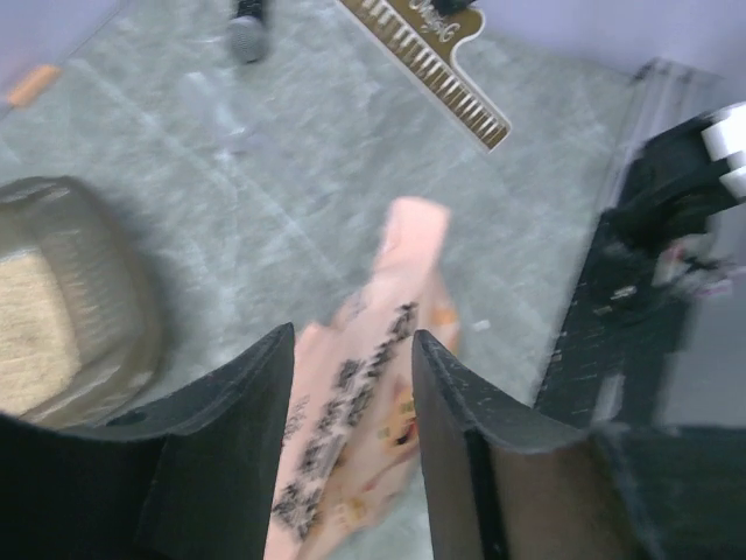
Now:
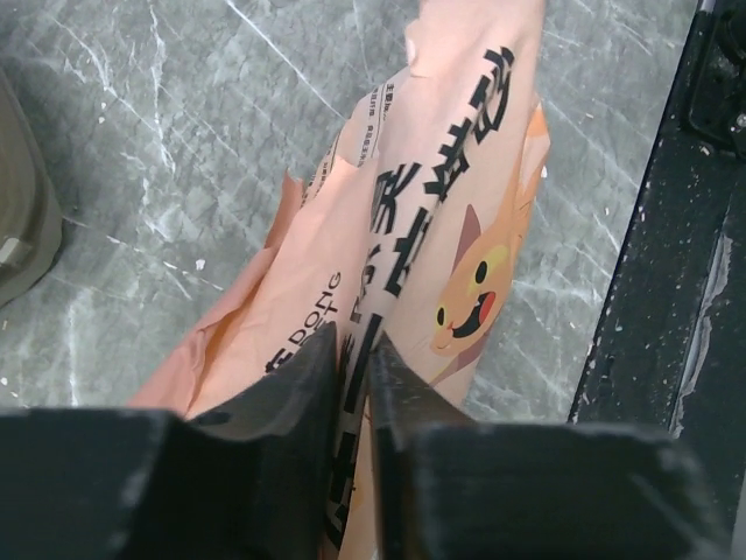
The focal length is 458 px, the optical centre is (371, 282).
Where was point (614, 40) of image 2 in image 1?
[541, 229]
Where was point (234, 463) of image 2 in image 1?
on the gripper
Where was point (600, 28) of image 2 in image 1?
[532, 221]
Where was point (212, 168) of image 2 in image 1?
[262, 320]
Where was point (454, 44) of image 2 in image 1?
[380, 294]
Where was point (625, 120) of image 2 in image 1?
[548, 286]
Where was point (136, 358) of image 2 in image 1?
hidden
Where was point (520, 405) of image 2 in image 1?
hidden
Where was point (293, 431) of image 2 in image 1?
on the gripper
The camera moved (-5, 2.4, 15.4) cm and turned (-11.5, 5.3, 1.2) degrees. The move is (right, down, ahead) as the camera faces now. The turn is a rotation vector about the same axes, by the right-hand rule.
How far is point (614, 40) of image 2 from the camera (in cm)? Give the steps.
Same point in image 1: (541, 229)
Lens distortion: small
Without the rotation = (541, 229) rotated by (11.5, -5.3, -1.2) degrees = (498, 132)
Disparity in x = 498 - 614 = -116 px
Pixels from centre = 498 - 371 = 127 px
Depth = (focal length * move right - pixels from centre * move ahead) / disparity = (458 * (-5) - 127 * 15.4) / (-116) = (-2290 - 1955.8) / (-116) = -4245.8 / (-116) = 36.6 cm
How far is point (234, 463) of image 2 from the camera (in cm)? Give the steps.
Same point in image 1: it moves with the camera, so can't triangulate
Estimated depth: about 4.5 cm
